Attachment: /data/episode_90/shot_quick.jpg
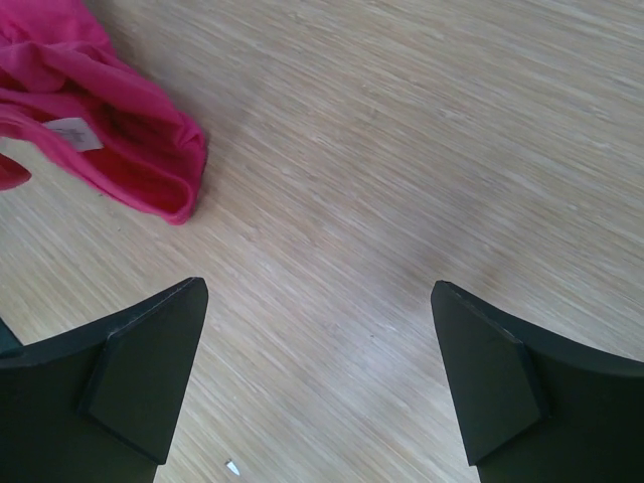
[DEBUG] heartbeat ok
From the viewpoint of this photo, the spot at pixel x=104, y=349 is 8 cm away.
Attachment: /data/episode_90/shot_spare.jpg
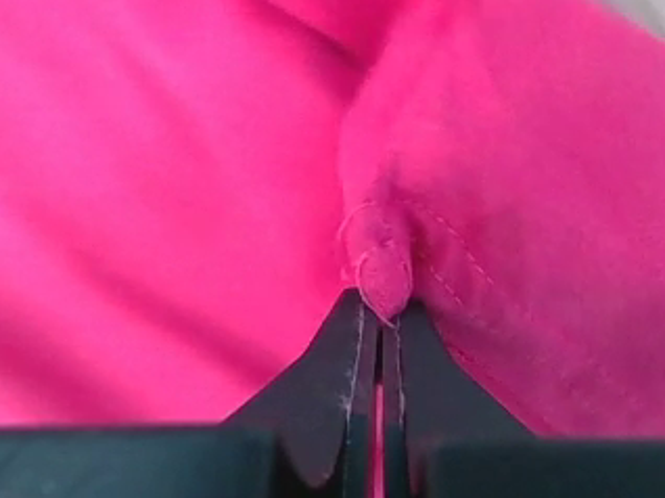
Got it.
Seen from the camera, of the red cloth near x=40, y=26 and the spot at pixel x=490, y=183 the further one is the red cloth near x=40, y=26.
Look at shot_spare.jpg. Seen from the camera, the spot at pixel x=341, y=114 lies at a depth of 18 cm.
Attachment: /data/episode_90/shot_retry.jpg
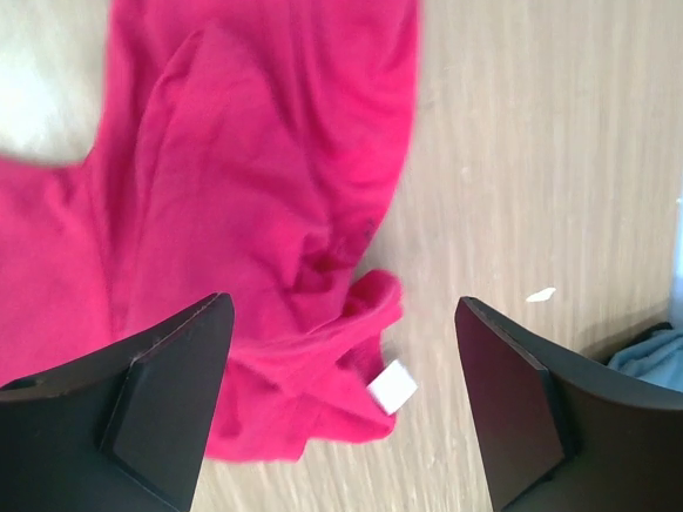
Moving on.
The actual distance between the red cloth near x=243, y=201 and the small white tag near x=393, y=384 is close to 18 cm.
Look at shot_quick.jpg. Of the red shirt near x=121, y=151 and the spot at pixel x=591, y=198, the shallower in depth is the spot at pixel x=591, y=198.
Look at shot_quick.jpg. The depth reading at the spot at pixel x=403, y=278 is 29 cm.
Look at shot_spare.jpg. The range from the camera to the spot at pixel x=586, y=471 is 3 cm.
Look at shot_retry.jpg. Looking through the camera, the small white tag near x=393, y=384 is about 32 cm away.
